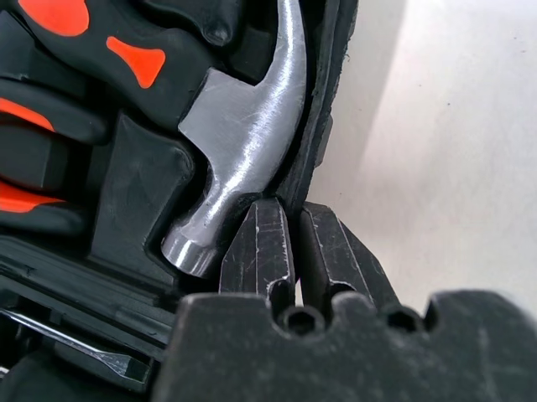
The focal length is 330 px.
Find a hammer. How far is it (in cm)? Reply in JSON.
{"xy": [243, 142], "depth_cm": 10.5}
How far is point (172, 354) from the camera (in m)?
0.046
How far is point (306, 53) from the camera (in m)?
0.097
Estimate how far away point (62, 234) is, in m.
0.121
